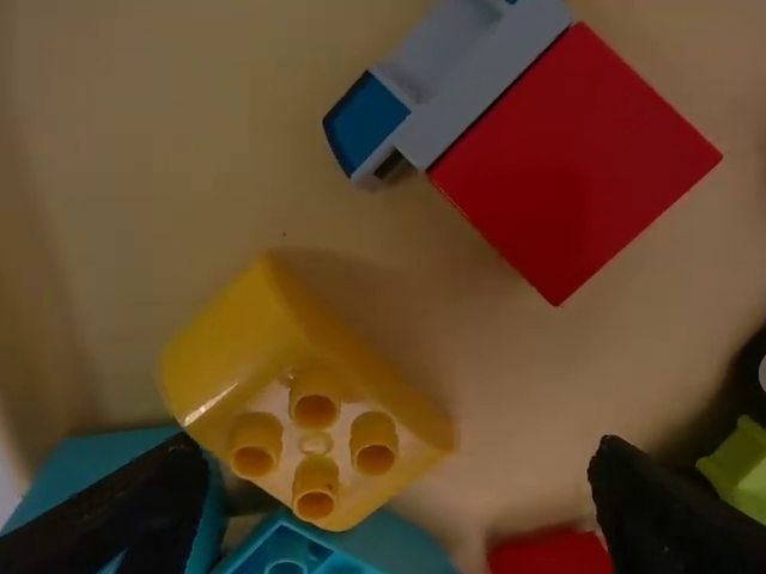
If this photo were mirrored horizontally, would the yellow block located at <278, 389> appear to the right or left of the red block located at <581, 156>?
Right
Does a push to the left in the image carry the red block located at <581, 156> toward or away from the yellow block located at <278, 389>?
Toward
